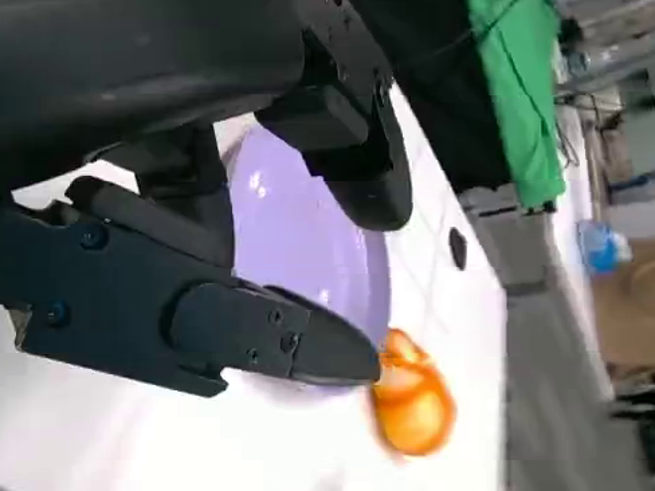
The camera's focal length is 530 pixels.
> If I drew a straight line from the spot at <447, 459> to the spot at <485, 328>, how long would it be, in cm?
24.4 cm
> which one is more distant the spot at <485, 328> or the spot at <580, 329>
the spot at <580, 329>
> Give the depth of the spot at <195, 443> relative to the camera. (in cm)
28.0 cm
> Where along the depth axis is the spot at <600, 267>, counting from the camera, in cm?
122.1 cm
